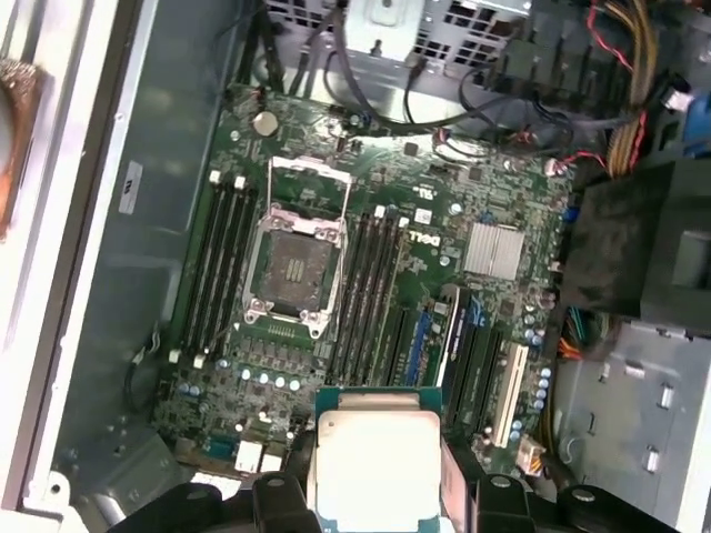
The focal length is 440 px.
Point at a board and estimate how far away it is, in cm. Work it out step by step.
Location: (433, 221)
Endpoints: (185, 269), (539, 350)
Size in pixels = √((539 - 185)² + (350 - 269)²) = 363 px
True size ≈ 30.6 cm
Depth = focal length × true size / size in pixels = 440 × 30.6 / 363 = 37.1 cm
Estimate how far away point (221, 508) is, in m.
0.102
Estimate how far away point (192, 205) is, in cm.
36.1
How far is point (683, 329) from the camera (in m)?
0.247
